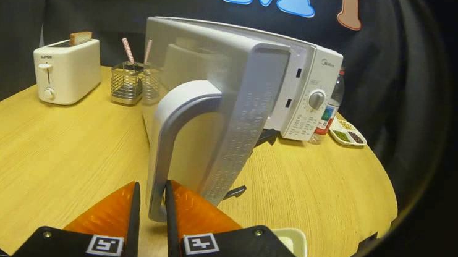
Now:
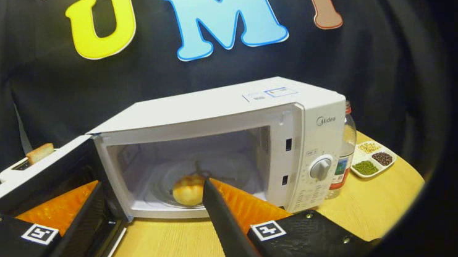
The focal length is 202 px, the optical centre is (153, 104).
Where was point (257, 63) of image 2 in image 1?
[282, 24]
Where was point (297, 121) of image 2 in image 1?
[309, 56]
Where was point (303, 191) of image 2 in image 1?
[300, 116]
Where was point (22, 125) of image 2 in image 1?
[43, 24]
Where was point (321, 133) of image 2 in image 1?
[323, 71]
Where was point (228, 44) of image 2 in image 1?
[265, 2]
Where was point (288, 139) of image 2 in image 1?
[299, 69]
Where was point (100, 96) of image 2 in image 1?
[138, 13]
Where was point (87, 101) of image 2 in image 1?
[124, 14]
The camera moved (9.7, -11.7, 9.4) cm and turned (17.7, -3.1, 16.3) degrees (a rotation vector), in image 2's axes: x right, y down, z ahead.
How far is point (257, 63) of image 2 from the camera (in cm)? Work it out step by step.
In image 1: (282, 24)
Lens distortion: too large to triangulate
Estimated depth ~ 51.6 cm
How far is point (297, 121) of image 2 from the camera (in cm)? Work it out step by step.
In image 1: (309, 56)
Lens distortion: too large to triangulate
Estimated depth ~ 20.6 cm
